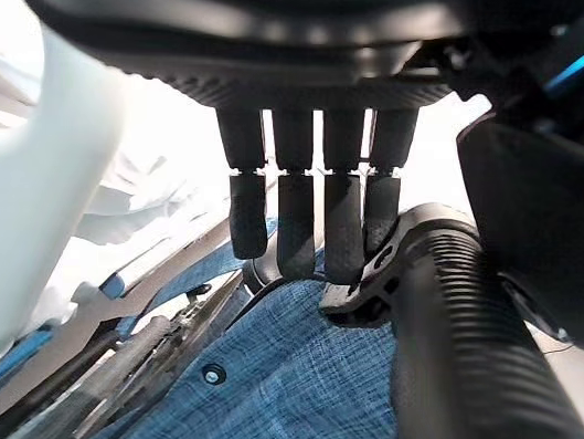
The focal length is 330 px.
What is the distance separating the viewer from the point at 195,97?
0.261 feet

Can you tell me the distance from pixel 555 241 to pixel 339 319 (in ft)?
0.249

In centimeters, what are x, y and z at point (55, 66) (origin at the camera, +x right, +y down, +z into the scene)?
(-10.3, -6.7, 15.8)

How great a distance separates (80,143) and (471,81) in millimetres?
171

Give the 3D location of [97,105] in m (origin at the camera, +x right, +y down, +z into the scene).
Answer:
(-0.088, -0.052, 0.164)

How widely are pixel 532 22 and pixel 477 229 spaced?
4.1 cm

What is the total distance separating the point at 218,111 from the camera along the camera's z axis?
0.330 ft

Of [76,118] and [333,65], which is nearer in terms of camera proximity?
[333,65]

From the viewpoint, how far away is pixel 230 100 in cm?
8.1

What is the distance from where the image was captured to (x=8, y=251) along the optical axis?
0.616ft

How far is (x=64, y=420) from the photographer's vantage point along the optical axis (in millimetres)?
202

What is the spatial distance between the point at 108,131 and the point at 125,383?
0.141 m

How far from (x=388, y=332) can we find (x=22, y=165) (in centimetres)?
19.3

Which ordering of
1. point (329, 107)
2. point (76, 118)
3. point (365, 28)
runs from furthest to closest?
point (76, 118), point (329, 107), point (365, 28)

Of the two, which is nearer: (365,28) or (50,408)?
(365,28)

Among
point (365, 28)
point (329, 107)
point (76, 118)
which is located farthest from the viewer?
point (76, 118)

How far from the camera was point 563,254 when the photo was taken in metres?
0.057

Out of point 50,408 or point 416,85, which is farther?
point 50,408

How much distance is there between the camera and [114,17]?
0.056 meters

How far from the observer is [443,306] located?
0.058 metres

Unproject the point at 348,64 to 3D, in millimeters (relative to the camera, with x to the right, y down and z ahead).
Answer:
(10, -28, 60)

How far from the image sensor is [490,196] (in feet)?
0.211

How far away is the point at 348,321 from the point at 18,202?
0.174 meters
